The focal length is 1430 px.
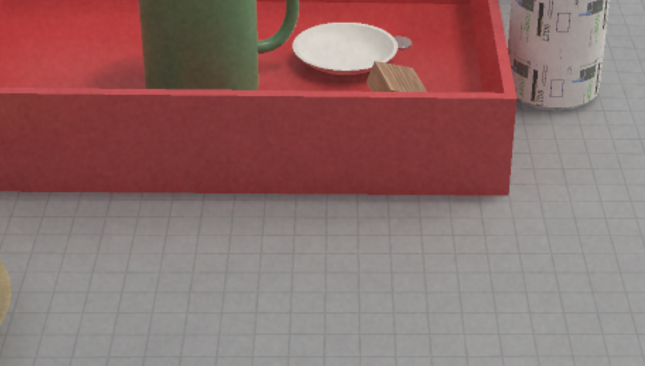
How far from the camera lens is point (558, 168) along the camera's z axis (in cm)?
99.6

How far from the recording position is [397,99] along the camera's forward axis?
0.929 m

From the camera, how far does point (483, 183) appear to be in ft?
3.155

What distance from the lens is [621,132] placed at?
1.038 meters

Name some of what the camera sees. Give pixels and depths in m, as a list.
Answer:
- bowl (345, 47): 1.136 m
- mug (205, 21): 1.018 m

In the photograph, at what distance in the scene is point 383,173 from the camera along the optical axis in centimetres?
95.9

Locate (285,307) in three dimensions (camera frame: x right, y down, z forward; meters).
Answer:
(-0.022, 0.075, 0.864)

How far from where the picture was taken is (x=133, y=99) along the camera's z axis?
0.933 meters

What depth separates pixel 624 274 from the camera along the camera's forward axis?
889 mm

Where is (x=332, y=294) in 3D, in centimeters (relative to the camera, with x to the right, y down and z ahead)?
(0.6, 6.8, 87.4)

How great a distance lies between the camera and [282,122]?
94.0cm
